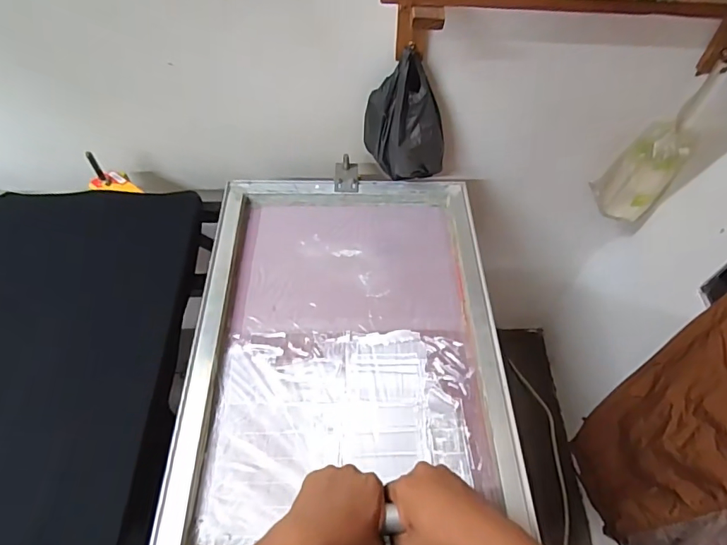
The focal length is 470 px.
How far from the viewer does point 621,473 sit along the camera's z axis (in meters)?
1.083

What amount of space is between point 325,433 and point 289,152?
27.57 inches

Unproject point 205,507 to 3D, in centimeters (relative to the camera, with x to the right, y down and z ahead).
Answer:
(-20.1, 29.8, 60.3)

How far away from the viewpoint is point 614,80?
3.184 feet

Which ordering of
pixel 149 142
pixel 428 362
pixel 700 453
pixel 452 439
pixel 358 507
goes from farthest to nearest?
1. pixel 149 142
2. pixel 700 453
3. pixel 428 362
4. pixel 452 439
5. pixel 358 507

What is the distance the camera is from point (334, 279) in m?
0.817

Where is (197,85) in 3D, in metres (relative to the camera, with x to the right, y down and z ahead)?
(-0.350, -0.395, 1.011)

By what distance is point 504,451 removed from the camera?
62.4cm

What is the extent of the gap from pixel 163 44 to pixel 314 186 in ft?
1.347

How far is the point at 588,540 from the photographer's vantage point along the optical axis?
131.0cm

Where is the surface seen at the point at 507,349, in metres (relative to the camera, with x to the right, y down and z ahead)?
(0.521, 0.279, 1.674)

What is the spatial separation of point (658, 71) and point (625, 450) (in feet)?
2.713

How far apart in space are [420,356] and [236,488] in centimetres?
31.6

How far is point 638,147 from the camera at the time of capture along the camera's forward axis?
0.985 m

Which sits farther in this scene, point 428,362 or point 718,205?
point 718,205

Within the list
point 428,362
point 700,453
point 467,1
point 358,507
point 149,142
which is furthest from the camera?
point 149,142

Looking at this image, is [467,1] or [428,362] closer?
[467,1]

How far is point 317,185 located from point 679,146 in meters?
0.716

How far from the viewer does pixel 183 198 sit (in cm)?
90.5

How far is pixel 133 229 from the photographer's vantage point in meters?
0.881

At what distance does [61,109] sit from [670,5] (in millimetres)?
1104

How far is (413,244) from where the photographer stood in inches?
34.05
